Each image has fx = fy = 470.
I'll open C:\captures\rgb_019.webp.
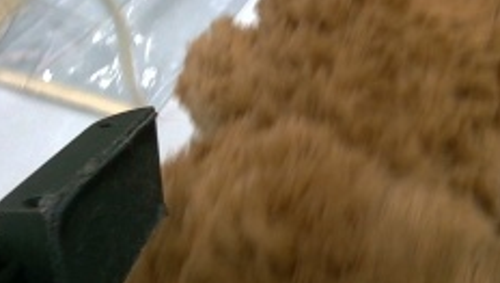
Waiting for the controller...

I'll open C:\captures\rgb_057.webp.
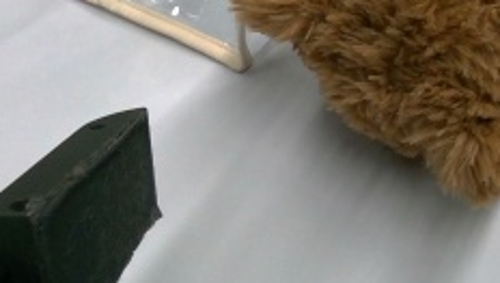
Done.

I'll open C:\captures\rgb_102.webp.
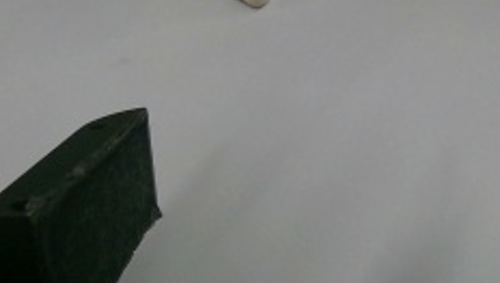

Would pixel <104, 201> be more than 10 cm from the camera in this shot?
No
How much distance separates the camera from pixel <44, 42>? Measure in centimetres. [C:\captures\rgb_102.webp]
23.8 cm
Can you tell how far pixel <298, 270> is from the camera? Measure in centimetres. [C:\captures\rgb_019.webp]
10.6 cm
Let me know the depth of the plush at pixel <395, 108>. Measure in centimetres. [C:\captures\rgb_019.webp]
12.0 cm
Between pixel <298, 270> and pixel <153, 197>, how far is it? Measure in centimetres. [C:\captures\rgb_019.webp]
3.7 cm
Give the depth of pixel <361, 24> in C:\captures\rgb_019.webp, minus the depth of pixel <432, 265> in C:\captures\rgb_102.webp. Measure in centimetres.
-3.8 cm
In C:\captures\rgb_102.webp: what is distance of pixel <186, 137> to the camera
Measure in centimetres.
20.4 cm
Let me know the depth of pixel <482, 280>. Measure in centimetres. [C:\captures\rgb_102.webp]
16.1 cm
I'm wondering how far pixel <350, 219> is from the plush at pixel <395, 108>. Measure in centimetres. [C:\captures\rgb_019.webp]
3.3 cm
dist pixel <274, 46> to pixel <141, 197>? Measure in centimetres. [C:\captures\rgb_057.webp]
19.6 cm
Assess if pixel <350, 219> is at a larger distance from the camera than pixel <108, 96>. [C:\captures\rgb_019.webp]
No
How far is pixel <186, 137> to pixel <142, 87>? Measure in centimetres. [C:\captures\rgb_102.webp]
3.5 cm
